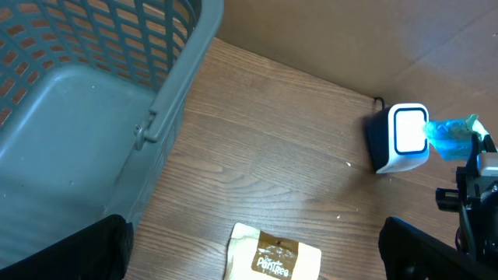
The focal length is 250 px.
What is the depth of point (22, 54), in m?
0.336
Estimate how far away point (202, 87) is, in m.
0.491
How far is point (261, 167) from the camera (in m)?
0.465
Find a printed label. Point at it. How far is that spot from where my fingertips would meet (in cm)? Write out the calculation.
Where the fingertips would meet: pixel (247, 230), depth ≈ 9.5 cm
Printed label: pixel (275, 256), depth ≈ 40.4 cm
Forward = object depth - fingertip depth = 40.4 - 9.5 = 30.9 cm
Right of the fingertips ≈ 4.2 cm
Down from the fingertips ≈ 15.1 cm
Distance = √(forward² + right² + down²) = √(30.9² + 4.2² + 15.1²) = 34.6 cm
